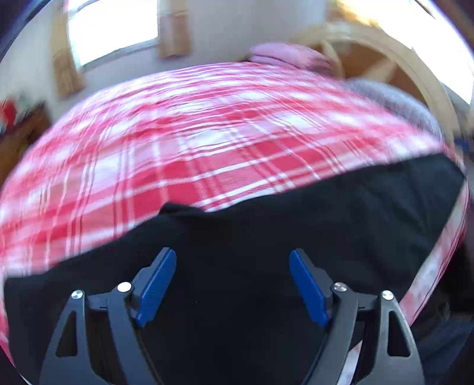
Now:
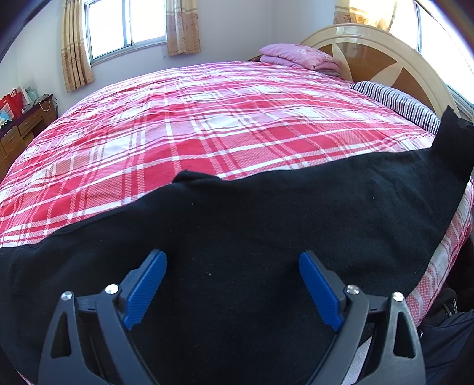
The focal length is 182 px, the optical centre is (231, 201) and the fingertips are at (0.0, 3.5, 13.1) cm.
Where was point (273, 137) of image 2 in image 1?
[260, 154]
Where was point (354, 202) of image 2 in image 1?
[339, 224]
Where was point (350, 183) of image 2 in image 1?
[334, 204]
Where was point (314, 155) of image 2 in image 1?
[300, 172]
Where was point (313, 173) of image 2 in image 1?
[296, 197]
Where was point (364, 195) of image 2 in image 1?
[350, 216]
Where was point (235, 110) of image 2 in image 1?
[223, 123]
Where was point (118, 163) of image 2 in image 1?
[109, 187]
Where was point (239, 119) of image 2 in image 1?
[226, 133]
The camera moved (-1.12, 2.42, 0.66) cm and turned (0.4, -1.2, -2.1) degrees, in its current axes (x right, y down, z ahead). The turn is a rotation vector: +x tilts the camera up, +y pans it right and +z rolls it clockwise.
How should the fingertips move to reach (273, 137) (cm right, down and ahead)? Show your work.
Match in image 1: (260, 154)
Lens distortion: too large to triangulate
Estimated depth ≈ 21.6 cm
Right of the camera ≈ 5.4 cm
Down from the camera ≈ -8.1 cm
From the fingertips = (right, down, depth) - fingertips = (5.4, -8.1, 21.6) - (0.0, 3.5, 13.1) = (5.4, -11.6, 8.5) cm
Between the fingers? no
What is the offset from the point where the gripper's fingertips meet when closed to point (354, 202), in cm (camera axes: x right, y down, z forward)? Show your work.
Match in image 1: (339, 224)
Lens distortion: too large to triangulate
Estimated depth ≈ 13.1 cm
Right of the camera ≈ 10.6 cm
Down from the camera ≈ 0.0 cm
From the fingertips = (right, down, depth) - fingertips = (10.6, 0.0, 13.1) - (0.0, 3.5, 13.1) = (10.6, -3.5, 0.0) cm
Between the fingers? no
